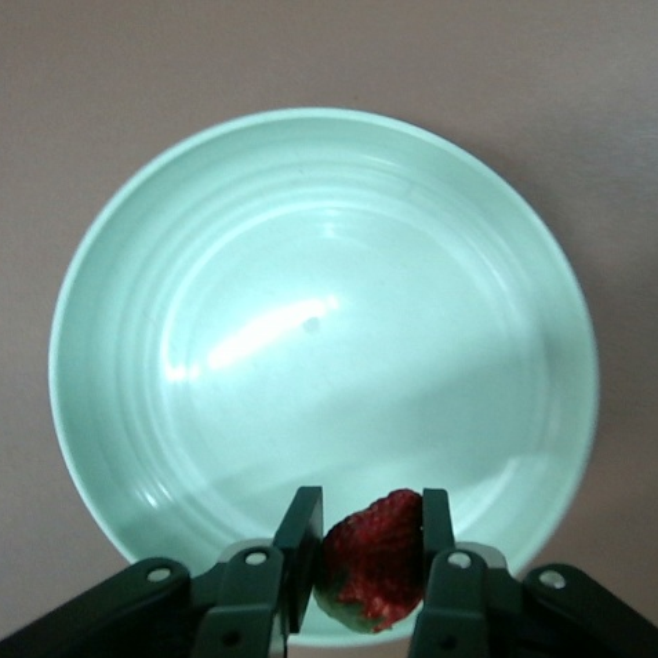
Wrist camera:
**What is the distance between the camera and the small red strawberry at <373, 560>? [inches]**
5.2

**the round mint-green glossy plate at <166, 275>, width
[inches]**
7.7

